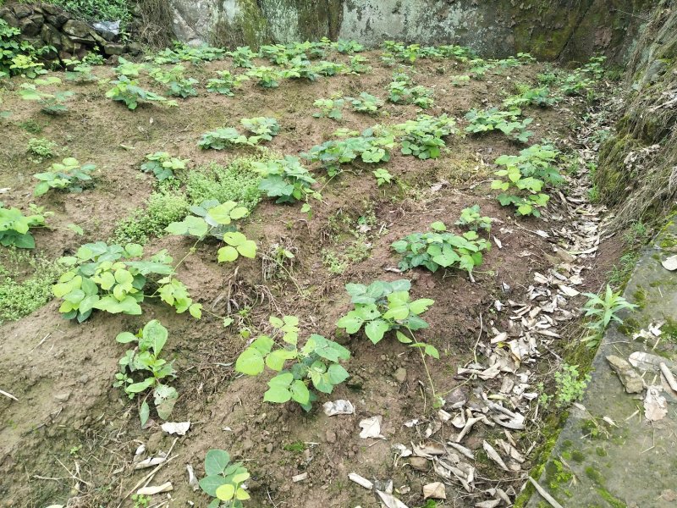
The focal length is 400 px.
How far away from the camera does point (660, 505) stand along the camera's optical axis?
151cm

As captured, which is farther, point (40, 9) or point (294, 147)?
point (40, 9)

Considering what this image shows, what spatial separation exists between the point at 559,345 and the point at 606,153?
106 inches

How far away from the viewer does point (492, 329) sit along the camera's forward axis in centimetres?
281

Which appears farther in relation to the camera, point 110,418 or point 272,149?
point 272,149

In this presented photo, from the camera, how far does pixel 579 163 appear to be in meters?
4.59

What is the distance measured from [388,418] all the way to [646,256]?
1.93 meters

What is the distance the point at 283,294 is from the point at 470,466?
1.71 metres

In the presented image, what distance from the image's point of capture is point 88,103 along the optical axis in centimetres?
501

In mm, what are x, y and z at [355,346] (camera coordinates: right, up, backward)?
(108, -606, -2609)

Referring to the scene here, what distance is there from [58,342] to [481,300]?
2815 mm

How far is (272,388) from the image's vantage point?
6.83 ft

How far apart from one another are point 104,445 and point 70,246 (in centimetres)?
174

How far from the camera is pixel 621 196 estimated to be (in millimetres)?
3662

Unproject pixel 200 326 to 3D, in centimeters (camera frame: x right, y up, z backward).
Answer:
(-94, -49, -271)

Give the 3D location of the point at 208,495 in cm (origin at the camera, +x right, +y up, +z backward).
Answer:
(-64, -119, -197)

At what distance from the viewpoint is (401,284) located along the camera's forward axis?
266cm

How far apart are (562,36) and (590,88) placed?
191cm

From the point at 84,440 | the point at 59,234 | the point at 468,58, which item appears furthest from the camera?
the point at 468,58

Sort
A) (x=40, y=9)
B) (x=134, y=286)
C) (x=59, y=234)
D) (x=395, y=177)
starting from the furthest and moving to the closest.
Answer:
(x=40, y=9) > (x=395, y=177) > (x=59, y=234) > (x=134, y=286)

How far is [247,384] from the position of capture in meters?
2.42

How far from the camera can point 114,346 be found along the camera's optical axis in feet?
8.07

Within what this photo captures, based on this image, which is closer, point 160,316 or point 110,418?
point 110,418
